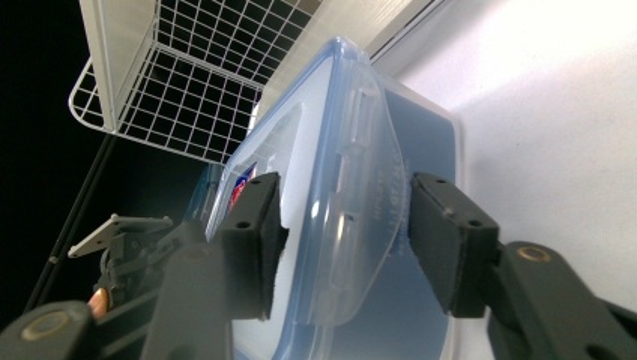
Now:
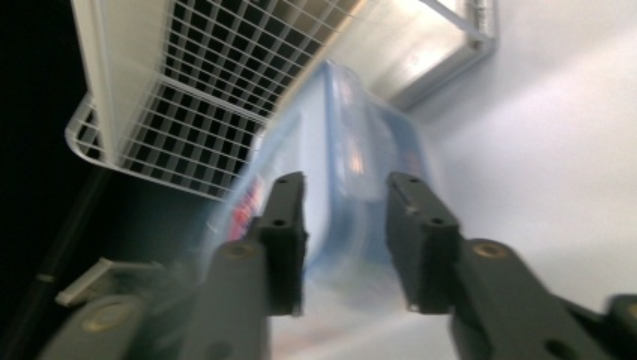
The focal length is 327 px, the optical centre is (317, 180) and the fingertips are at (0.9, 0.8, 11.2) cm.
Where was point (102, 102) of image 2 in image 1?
[100, 69]
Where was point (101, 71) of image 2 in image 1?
[99, 39]
